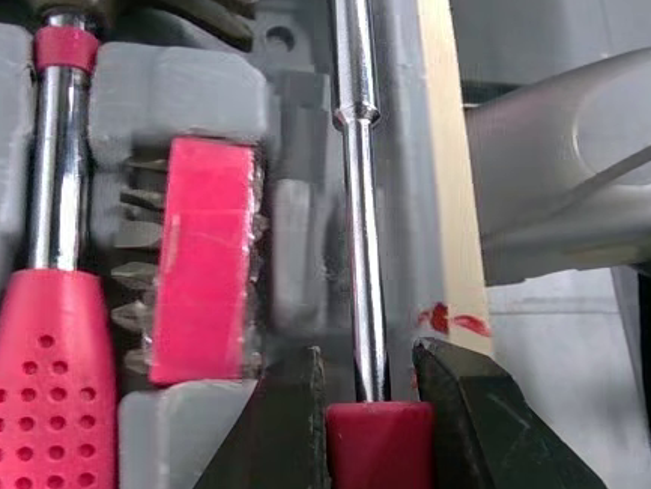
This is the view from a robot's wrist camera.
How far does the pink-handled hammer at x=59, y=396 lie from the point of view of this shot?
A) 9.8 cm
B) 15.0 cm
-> A
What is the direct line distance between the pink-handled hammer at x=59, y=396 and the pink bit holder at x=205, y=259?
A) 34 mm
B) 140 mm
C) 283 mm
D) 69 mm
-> A
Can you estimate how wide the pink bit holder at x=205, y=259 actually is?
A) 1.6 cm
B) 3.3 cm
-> A
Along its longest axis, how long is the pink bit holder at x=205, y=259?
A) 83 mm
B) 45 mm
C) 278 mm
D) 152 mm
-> B
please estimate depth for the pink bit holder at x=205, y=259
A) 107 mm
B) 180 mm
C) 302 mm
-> A
